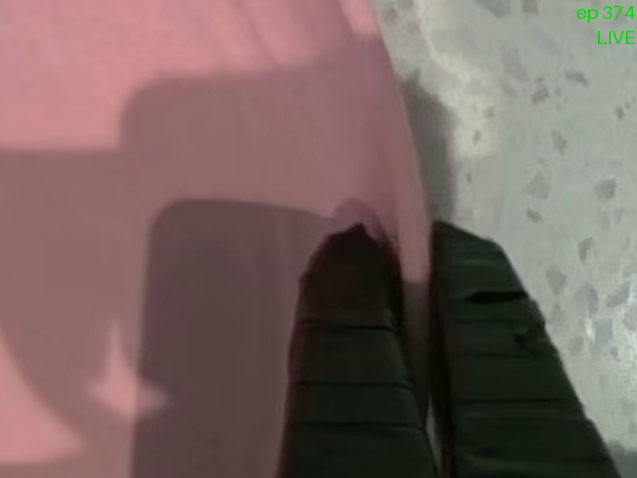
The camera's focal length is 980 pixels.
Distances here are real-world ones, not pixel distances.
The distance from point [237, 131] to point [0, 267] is 0.041 m.
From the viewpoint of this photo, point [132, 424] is 0.143 m away.
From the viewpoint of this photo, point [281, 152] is 0.140 m away.
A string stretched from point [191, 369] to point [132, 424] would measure 0.012 m.
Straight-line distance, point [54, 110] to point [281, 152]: 0.035 m.
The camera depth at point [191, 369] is 0.142 m.
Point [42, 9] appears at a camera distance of 0.146 m.
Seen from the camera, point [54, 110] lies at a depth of 0.145 m.
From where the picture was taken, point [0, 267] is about 0.146 m away.
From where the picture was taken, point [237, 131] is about 0.141 m away.
